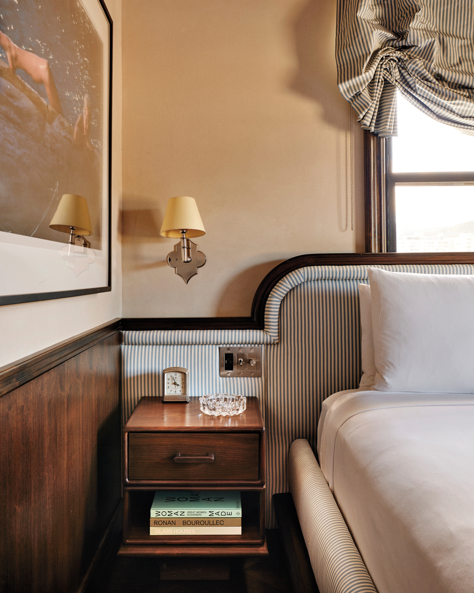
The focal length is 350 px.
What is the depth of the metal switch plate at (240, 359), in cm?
168.5
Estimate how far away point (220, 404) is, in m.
1.449
